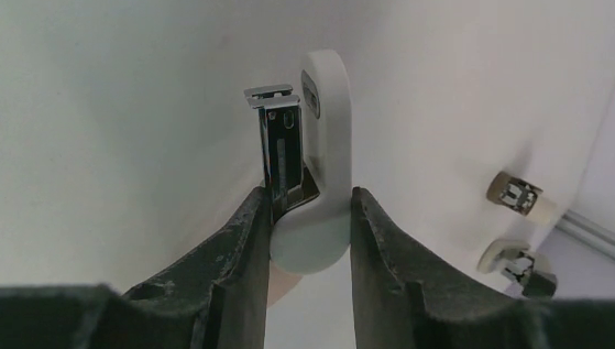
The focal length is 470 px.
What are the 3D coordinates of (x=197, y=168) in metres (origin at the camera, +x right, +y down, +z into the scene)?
(-0.036, -0.002, 0.157)

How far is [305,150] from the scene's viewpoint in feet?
0.457

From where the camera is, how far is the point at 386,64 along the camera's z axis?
20.2 cm

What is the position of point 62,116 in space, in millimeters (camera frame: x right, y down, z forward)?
(-61, -15, 117)

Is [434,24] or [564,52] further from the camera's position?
[564,52]

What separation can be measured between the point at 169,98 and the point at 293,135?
38 millimetres

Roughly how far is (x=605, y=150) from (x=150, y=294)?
0.669 meters

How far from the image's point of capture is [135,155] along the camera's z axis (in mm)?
139

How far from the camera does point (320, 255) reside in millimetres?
143

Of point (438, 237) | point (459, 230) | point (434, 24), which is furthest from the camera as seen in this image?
point (459, 230)

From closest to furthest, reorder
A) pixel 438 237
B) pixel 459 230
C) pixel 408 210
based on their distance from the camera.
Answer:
pixel 408 210
pixel 438 237
pixel 459 230

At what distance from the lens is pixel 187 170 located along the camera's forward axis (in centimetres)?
15.5

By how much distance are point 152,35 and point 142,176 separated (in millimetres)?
43

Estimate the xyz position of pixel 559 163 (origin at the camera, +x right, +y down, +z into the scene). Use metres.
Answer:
(0.279, -0.012, 0.515)

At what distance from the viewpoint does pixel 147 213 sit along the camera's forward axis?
15.2 cm

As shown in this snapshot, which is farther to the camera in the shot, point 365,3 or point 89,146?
point 365,3

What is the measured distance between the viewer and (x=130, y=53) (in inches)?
4.77

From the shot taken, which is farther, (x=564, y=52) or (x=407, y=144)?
(x=564, y=52)

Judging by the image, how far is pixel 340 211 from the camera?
13.7 cm

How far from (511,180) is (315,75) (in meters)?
0.313

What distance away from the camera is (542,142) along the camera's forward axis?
16.99 inches

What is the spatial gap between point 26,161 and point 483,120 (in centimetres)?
26.9

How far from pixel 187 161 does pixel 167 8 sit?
0.164 feet
